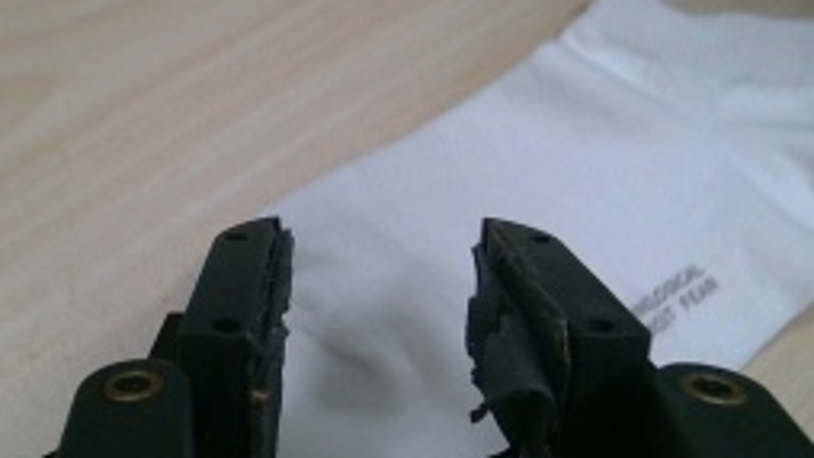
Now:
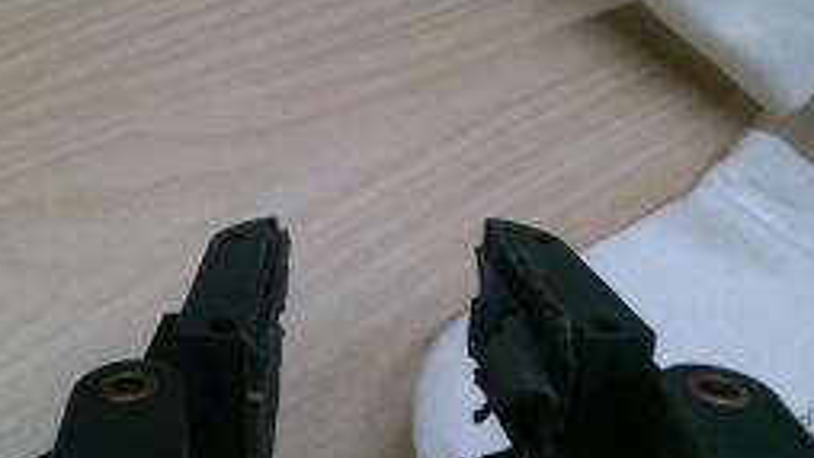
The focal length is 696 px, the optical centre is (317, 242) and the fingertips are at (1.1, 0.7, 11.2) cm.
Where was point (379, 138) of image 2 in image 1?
[184, 27]
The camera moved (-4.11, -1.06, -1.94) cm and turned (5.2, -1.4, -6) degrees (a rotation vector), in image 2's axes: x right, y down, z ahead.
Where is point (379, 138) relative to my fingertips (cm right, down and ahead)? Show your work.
In image 1: (184, 27)
Lens distortion: small
With the camera's turn undone = (184, 27) rotated by (-5.2, 1.4, 6) degrees = (224, 84)
Disparity in x = 224 − 379 = -155 px
Pixels from centre = 224 − 317 = -93 px
Depth = (focal length × move right − pixels from centre × move ahead) / disparity = (696 × (-4.11) − (-93) × (-1.94)) / (-155) = (-2860.56 − 180.42) / (-155) = -3040.98 / (-155) = 19.6 cm
Right of the camera = (x − centre x) × depth / focal length = (379 − 317) × 19.6 / 696 = 1.7 cm
Down from the camera = (y − centre y) × depth / focal length = (138 − 242) × 19.6 / 696 = -2.9 cm
Offset = (right, down, depth) − fingertips = (1.7, -2.9, 19.6) − (1.1, 0.7, 11.2) = (0.6, -3.6, 8.4) cm
Is that point where the fingertips would close? no
